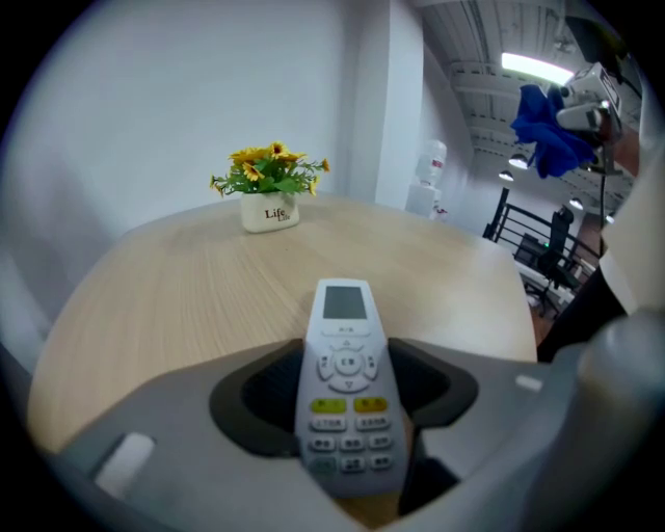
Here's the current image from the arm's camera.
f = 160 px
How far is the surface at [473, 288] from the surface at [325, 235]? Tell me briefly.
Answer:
My estimate is 255 mm.
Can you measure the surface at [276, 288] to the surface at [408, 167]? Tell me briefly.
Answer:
Looks like 1312 mm.
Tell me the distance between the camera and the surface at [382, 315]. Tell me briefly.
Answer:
138 mm.
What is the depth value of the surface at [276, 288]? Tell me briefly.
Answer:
160 mm or so.
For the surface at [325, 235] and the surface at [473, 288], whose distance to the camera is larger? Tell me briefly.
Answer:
The surface at [325, 235] is further away.
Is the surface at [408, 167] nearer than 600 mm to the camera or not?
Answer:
no
